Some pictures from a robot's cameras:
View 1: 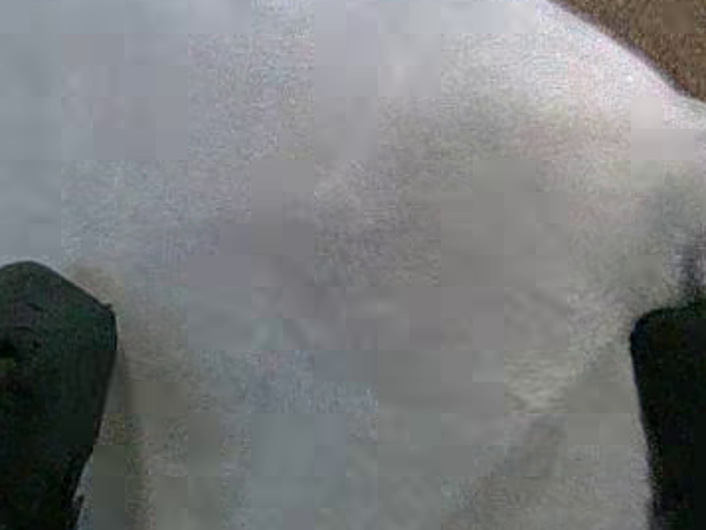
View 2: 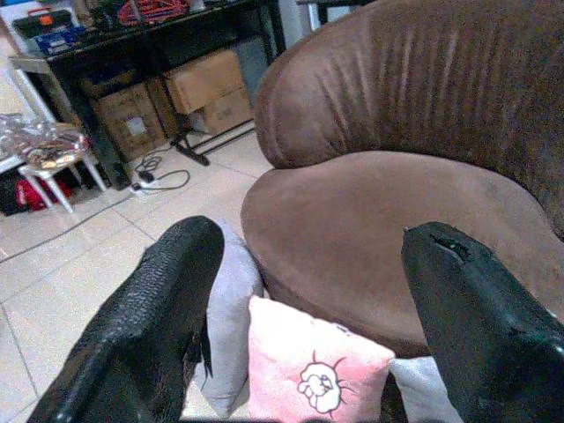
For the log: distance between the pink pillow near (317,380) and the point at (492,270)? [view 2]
23.1 in

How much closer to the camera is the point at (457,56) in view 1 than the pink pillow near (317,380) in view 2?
19.3 in

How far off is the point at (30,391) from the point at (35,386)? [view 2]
0.6 in

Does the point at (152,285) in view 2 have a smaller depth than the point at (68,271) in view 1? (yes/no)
yes

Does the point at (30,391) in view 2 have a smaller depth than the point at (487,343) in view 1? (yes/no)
no

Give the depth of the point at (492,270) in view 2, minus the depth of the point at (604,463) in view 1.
-1.1 in

